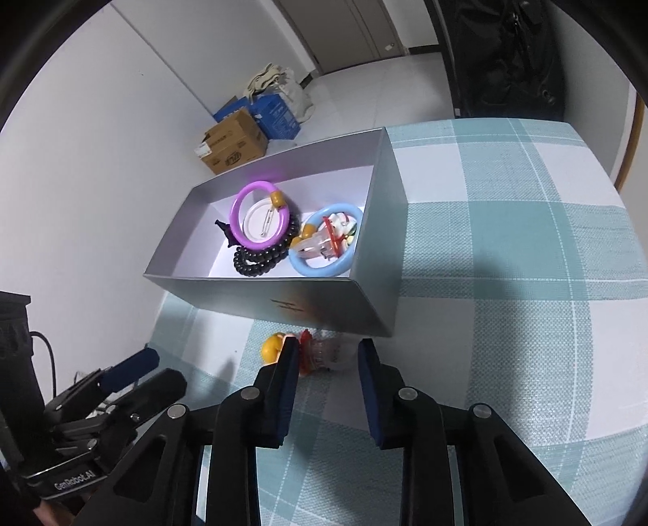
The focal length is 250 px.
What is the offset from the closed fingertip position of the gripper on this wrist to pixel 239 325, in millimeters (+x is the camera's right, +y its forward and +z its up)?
(-68, 46, 3)

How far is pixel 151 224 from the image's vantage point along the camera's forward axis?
81.7cm

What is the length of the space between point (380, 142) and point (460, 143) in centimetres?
11.8

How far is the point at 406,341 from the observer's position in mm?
122

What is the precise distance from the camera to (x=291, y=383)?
0.288ft

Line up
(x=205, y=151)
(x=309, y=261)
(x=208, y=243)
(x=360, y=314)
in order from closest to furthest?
(x=360, y=314)
(x=309, y=261)
(x=208, y=243)
(x=205, y=151)

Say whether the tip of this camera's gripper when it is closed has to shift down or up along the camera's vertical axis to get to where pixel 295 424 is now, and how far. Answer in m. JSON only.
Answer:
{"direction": "down", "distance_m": 0.044}

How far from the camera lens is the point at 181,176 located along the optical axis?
35.95 inches

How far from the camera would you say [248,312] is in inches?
6.12

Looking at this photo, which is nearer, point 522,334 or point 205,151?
point 522,334

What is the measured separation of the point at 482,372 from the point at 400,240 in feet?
0.28

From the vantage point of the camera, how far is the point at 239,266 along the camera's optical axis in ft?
0.64

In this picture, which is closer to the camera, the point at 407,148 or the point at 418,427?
the point at 418,427

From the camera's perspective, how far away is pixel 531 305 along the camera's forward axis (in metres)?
0.10

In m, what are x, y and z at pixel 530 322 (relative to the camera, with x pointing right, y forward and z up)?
(0.101, 0.094, -0.021)

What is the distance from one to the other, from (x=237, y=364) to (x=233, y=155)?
105.2 centimetres

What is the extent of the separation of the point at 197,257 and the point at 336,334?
0.508 ft

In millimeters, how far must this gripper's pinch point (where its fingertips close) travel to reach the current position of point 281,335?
28

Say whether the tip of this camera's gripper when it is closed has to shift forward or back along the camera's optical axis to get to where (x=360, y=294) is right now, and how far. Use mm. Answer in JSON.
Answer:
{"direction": "back", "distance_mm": 43}

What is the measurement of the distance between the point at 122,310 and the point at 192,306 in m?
0.84

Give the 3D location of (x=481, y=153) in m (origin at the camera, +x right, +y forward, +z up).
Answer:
(0.123, 0.155, 0.102)

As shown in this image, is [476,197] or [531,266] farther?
[476,197]

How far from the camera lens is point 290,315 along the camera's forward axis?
0.13 meters

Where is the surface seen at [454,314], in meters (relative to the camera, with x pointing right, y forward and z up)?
(0.064, 0.117, -0.018)

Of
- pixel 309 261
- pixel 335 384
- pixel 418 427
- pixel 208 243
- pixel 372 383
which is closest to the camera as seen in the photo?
pixel 418 427

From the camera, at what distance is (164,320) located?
0.731 feet

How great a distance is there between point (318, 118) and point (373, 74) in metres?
0.72
